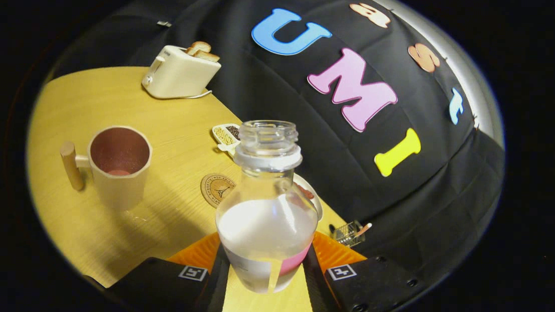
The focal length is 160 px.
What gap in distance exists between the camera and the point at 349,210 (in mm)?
831

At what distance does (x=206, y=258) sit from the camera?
0.081 metres

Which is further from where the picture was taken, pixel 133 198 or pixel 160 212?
pixel 160 212

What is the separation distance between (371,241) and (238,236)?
3.188ft

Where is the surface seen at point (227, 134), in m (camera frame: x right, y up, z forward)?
(-0.138, 0.069, 0.438)

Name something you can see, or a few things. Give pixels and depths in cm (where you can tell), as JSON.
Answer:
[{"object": "wooden table", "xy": [94, 236]}, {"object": "cream toaster", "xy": [179, 72], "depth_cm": 32.4}, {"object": "bottle", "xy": [267, 210], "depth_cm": 8.2}, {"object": "cup", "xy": [116, 168]}, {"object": "round coaster", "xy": [218, 189], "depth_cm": 30.0}]

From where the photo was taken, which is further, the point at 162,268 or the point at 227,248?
the point at 227,248

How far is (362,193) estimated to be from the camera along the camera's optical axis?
2.552 feet

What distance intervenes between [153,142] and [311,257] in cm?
35.6

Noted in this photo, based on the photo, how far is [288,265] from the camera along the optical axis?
0.084m

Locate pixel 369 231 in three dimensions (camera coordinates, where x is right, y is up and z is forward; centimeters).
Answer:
(54.9, -49.7, 75.7)

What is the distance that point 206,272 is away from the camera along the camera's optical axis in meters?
0.061

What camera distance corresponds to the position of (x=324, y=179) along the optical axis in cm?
77.9

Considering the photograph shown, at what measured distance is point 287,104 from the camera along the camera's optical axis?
2.189ft

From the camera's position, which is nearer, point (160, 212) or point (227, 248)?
point (227, 248)

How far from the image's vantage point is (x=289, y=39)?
54.2cm

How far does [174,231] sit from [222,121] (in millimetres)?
448

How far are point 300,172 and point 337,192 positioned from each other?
0.787ft
